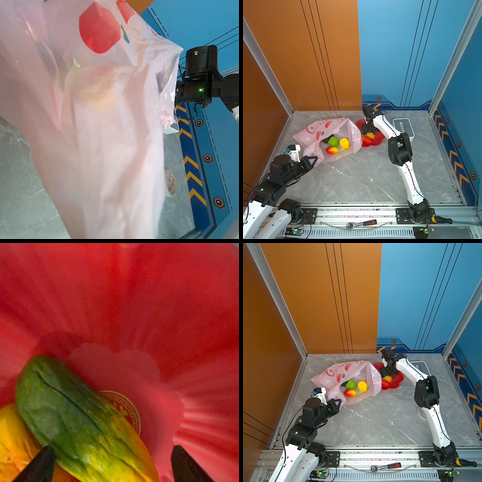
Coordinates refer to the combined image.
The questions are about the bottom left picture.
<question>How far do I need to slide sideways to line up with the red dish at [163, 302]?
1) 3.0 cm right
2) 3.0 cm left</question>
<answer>1)</answer>
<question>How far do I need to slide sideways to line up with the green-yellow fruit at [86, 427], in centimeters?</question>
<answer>1.7 cm left</answer>
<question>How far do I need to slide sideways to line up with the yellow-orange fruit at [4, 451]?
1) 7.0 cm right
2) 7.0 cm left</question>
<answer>2)</answer>
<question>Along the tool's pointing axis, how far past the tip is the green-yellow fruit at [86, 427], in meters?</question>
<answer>0.007 m</answer>
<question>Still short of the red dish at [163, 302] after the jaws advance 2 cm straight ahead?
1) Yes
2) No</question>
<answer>1)</answer>
